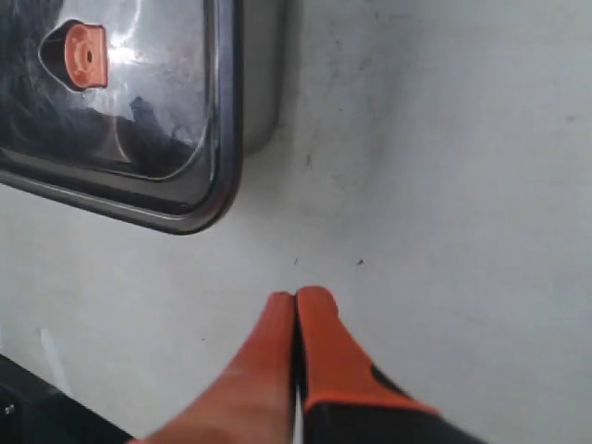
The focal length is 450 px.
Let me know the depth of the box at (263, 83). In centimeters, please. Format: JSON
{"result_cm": 22.6}

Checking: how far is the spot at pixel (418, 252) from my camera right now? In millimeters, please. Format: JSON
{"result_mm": 205}

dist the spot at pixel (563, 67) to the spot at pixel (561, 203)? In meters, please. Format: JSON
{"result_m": 0.050}

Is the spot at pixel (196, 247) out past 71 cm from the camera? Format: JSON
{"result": false}

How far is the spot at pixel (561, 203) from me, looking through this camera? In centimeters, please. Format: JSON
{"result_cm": 17.3}

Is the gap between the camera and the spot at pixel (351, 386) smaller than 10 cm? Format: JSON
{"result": true}

